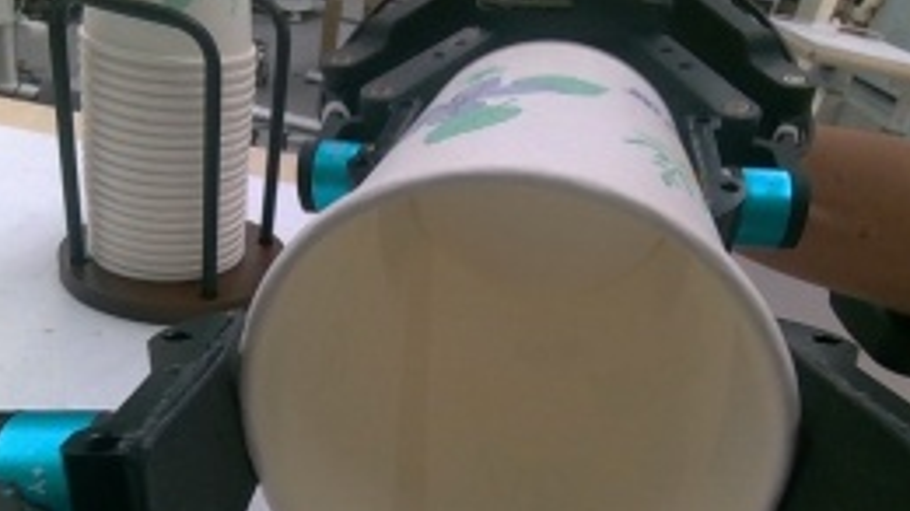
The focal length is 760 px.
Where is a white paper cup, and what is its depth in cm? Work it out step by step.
Position in the image: (523, 407)
Opposite edges: (268, 493), (727, 259)
Size in pixels = √((727 - 268)² + (493 - 259)²) = 515 px
Actual size ≈ 5.9 cm
Depth = focal length · actual size / size in pixels = 760 · 5.9 / 515 = 8.7 cm
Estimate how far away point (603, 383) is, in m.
0.090
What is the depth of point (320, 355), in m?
0.089
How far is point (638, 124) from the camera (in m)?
0.097
